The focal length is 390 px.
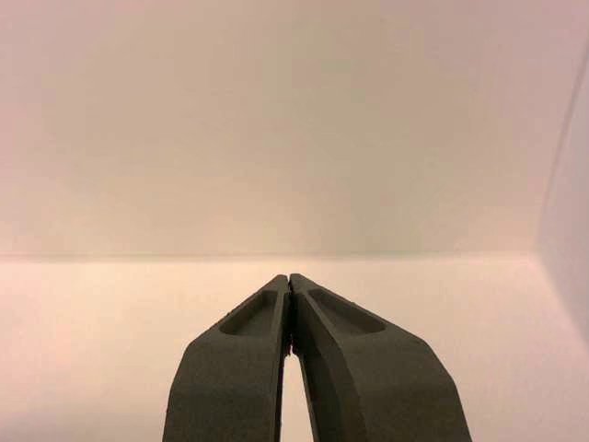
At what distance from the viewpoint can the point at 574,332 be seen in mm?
551

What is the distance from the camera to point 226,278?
0.646 m

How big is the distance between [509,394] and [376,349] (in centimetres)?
51.0

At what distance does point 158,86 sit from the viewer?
520mm

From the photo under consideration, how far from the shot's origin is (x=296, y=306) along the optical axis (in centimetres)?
12.1

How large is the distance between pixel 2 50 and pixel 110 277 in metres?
0.387

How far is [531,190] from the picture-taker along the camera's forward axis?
0.593 m

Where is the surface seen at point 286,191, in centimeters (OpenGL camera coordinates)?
(-1.3, 4.5, -60.7)

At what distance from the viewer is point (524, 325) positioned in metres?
0.565

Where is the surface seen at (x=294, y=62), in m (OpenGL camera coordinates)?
(0.000, 0.199, -0.491)

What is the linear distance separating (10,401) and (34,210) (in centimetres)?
32.7

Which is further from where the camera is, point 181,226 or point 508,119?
point 181,226

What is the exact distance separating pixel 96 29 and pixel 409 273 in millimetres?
578

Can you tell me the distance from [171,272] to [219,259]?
8.7 cm

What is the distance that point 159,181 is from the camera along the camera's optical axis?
60.9 cm

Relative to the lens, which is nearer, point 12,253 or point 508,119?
point 508,119

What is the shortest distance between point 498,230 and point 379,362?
0.632 metres

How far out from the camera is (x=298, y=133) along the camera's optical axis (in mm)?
547

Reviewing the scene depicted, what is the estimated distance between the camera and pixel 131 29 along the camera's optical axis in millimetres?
481

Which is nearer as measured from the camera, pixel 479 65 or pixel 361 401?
pixel 361 401

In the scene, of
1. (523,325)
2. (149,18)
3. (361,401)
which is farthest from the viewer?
(523,325)

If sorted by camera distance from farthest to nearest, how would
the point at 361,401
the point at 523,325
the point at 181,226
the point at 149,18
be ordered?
the point at 181,226
the point at 523,325
the point at 149,18
the point at 361,401

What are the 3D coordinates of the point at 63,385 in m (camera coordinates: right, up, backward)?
(-0.321, -0.230, -0.517)
